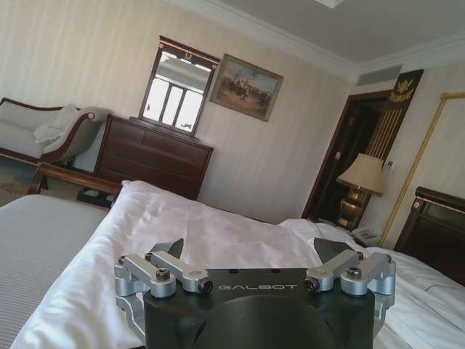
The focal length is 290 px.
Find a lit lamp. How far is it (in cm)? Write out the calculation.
Position in the image: (361, 178)
Edges: (340, 208), (381, 161)
Apparent span = √((381 − 340)² + (208 − 161)²) = 62 px
Actual span ≈ 57.8 cm
Depth = focal length × actual span ÷ apparent span = 290 × 57.8 ÷ 62 = 270.4 cm
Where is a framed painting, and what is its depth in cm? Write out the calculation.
Position in the image: (245, 86)
Edges: (216, 77), (275, 98)
Apparent span = √((275 − 216)² + (98 − 77)²) = 63 px
Actual span ≈ 80.6 cm
Depth = focal length × actual span ÷ apparent span = 290 × 80.6 ÷ 63 = 371.0 cm
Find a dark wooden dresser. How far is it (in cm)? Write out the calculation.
Position in the image: (149, 155)
Edges: (101, 144), (204, 172)
Apparent span = √((204 − 101)² + (172 − 144)²) = 107 px
Actual span ≈ 113.5 cm
Depth = focal length × actual span ÷ apparent span = 290 × 113.5 ÷ 107 = 307.6 cm
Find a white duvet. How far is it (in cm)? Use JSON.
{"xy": [182, 233], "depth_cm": 119.5}
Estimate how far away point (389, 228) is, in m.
2.522
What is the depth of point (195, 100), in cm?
352.6
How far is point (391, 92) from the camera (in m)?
3.021
